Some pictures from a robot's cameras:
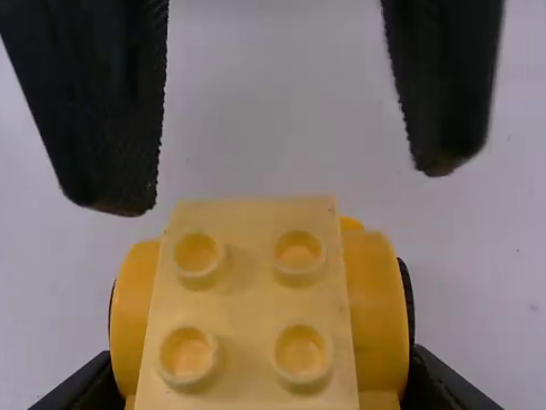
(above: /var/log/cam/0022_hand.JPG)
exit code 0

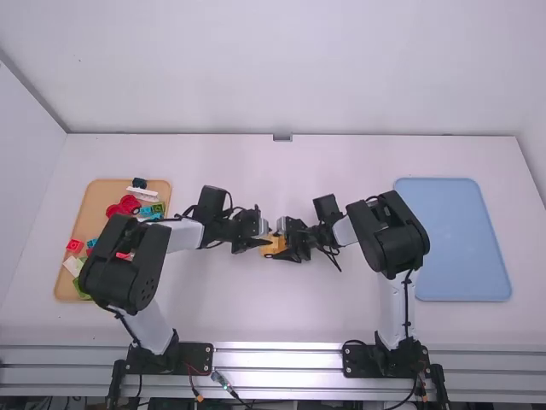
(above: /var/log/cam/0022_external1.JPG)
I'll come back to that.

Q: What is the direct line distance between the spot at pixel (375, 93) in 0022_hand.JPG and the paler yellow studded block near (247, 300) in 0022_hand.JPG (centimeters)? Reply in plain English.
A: Straight line: 11.6 cm.
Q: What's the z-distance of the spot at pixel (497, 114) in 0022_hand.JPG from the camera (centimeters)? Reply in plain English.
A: 15.0 cm, roughly.
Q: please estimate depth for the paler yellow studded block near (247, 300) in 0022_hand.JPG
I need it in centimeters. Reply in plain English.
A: About 6.8 cm from the camera.
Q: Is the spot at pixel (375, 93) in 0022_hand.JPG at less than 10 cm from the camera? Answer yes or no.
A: no
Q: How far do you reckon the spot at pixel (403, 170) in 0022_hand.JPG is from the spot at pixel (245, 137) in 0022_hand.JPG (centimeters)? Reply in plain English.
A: About 5.3 cm apart.
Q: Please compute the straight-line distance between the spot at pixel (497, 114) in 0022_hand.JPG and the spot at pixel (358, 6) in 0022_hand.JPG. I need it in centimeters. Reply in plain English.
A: Best guess: 8.6 cm.
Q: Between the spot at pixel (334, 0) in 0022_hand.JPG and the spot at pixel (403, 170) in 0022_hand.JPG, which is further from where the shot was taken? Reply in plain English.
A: the spot at pixel (334, 0) in 0022_hand.JPG
